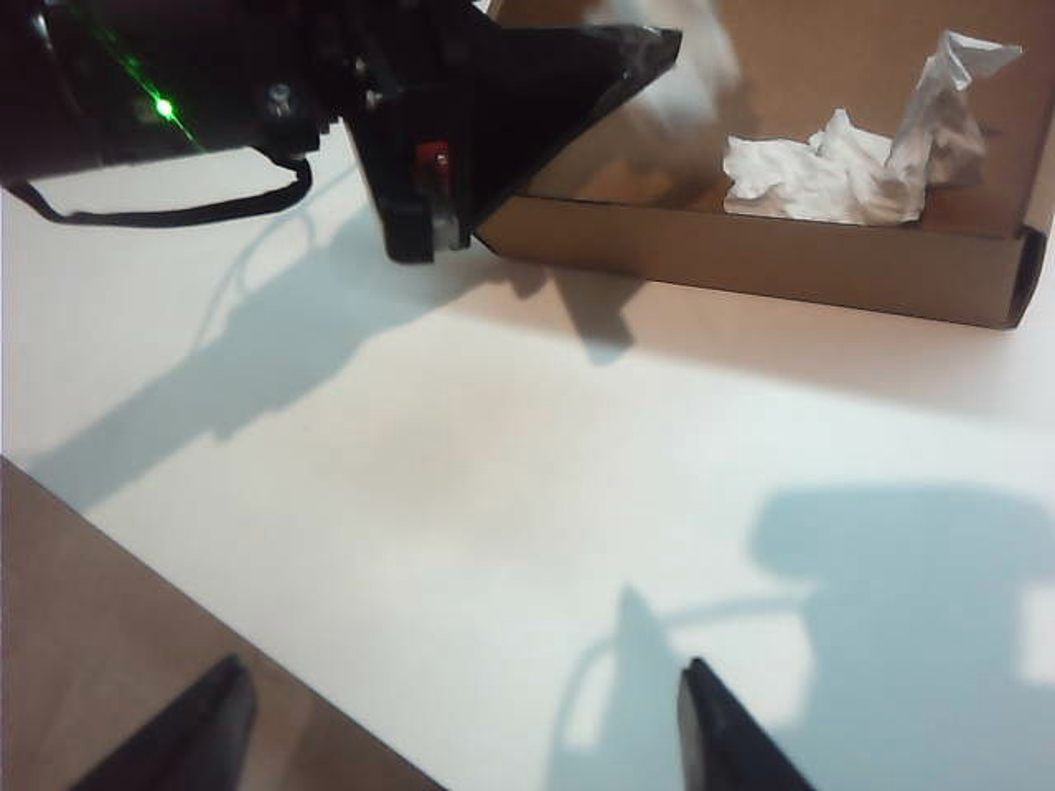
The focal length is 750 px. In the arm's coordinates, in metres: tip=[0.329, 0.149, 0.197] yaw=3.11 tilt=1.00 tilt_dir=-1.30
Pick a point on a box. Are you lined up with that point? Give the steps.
Box: pixel (614, 182)
Where the gripper would land if lowered straight down: (738, 699)
Error right in the picture ≈ -0.034 m
Error up in the picture ≈ 0.204 m
Picture right, in the arm's axes = (cos(yaw), sin(yaw)) = (cos(3.11), sin(3.11)) = (-1.000, 0.032)
Picture up, in the arm's axes = (-sin(yaw), cos(yaw)) = (-0.032, -1.000)
Move = error right * picture right + error up * picture up = -0.034 * (-1.000, 0.032) + 0.204 * (-0.032, -1.000) = (0.027, -0.205) m
Goal = tip + move = (0.329, 0.149) + (0.027, -0.205) = (0.356, -0.056) m
Distance to move = sqrt(0.027^2 + (-0.205)^2) = 0.207 m
Lined up (within 0.02 m)? 0.207 >= 0.02, so no
